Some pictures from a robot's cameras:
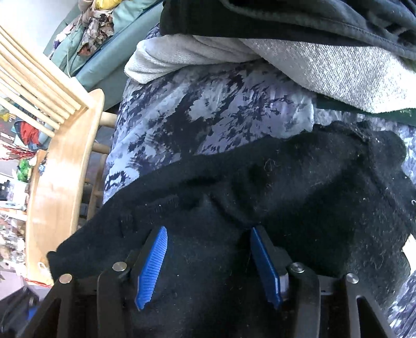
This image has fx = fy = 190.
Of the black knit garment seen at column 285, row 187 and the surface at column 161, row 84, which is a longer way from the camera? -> The more distant is the surface at column 161, row 84.
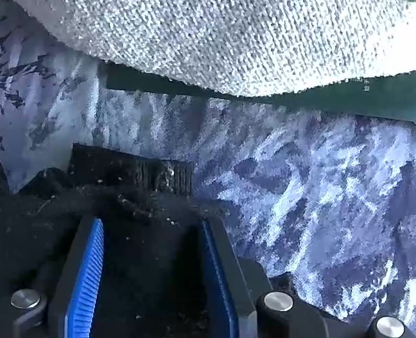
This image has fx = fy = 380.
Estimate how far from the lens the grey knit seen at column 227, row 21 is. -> About 11.2 cm.
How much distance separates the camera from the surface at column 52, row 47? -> 14.9 cm, roughly.
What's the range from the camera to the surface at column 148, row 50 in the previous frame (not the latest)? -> The depth is 22.0 cm.
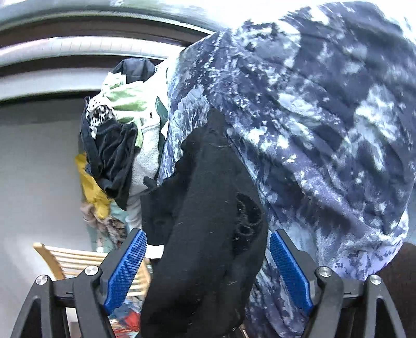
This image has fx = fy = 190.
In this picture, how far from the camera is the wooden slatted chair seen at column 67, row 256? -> Around 61.3 cm.
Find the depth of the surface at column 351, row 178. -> 11.2 cm, roughly.
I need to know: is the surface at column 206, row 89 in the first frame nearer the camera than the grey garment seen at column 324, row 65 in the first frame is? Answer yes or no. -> No
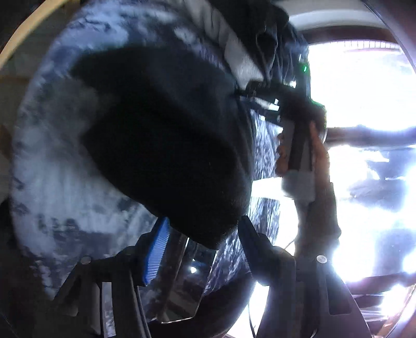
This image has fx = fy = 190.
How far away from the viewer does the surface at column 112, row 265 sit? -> 6.3 cm or so.
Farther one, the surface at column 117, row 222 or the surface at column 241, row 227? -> The surface at column 117, row 222 is the more distant one.
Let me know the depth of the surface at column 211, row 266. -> Maybe 22.6 cm.
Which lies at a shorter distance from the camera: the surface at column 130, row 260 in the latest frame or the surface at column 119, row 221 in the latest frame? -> It looks like the surface at column 130, row 260 in the latest frame is nearer.
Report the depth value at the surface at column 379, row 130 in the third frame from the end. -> 14.1 cm or so.
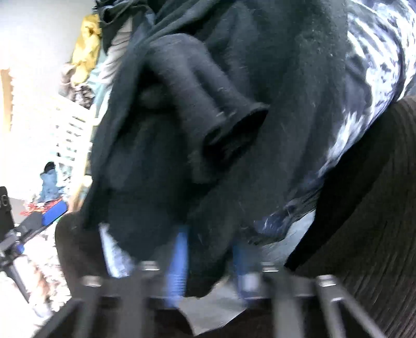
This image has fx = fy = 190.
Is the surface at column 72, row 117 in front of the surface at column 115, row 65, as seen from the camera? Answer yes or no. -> No
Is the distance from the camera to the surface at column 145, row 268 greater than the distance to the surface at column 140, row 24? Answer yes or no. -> No
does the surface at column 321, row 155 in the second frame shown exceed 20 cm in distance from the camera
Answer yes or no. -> No
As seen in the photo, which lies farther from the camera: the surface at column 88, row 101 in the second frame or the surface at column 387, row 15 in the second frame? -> The surface at column 88, row 101 in the second frame is the more distant one.
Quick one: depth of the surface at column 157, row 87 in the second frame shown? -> That's 14.2 cm.
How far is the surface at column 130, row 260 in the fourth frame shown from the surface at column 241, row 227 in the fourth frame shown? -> Around 6.0 cm, point to point.
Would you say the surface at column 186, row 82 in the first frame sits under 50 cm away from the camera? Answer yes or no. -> Yes
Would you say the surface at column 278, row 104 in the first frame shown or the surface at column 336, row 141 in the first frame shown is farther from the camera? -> It's the surface at column 278, row 104 in the first frame shown.
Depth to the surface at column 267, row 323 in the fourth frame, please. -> 3.8 cm from the camera.
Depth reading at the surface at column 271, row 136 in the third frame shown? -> 17.6 cm.
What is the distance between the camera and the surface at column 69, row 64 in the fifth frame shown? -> About 86.1 cm from the camera.
